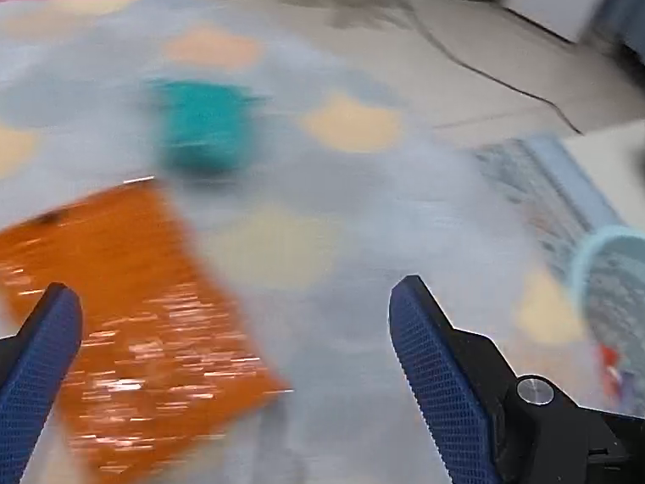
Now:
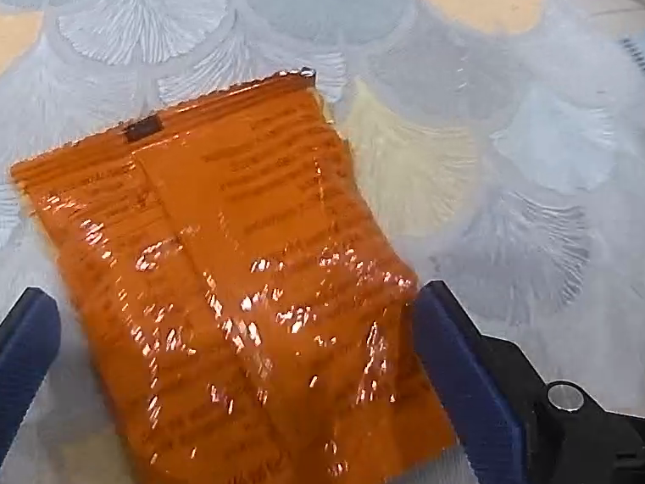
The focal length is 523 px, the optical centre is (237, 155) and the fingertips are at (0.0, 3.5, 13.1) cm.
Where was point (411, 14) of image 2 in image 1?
[294, 141]
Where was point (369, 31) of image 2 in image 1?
[263, 153]
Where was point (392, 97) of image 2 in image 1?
[275, 198]
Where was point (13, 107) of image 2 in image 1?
[25, 199]
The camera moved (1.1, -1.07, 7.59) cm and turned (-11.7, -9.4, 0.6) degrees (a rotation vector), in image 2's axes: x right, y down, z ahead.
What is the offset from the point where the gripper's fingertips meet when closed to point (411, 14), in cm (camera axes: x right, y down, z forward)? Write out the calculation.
Same point in image 1: (294, 141)
Lens distortion: too large to triangulate
Depth by eye: about 17.4 cm
Right of the camera: about 6.2 cm
Down from the camera: about -5.0 cm
From the fingertips = (right, down, depth) - fingertips = (6.2, -5.0, 17.4) - (0.0, 3.5, 13.1) = (6.2, -8.5, 4.3) cm
Is that point where the fingertips would close? no
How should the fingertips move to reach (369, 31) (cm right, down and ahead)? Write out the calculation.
Same point in image 1: (263, 153)
Lens distortion: too large to triangulate
Depth by eye: about 16.9 cm
Right of the camera: about 4.5 cm
Down from the camera: about -4.2 cm
From the fingertips = (right, down, depth) - fingertips = (4.5, -4.2, 16.9) - (0.0, 3.5, 13.1) = (4.5, -7.7, 3.8) cm
Is that point where the fingertips would close? no
